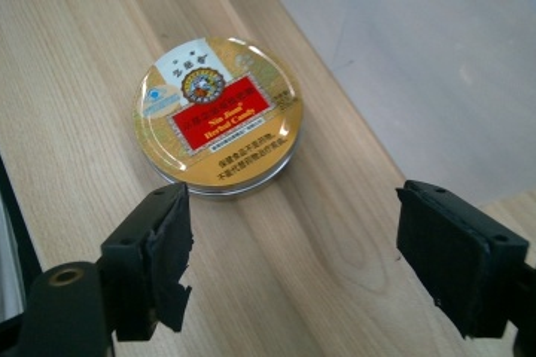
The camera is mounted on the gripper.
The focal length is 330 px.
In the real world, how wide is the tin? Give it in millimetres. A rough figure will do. Around 67 millimeters.
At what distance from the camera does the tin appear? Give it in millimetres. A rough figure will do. Around 132 millimeters.
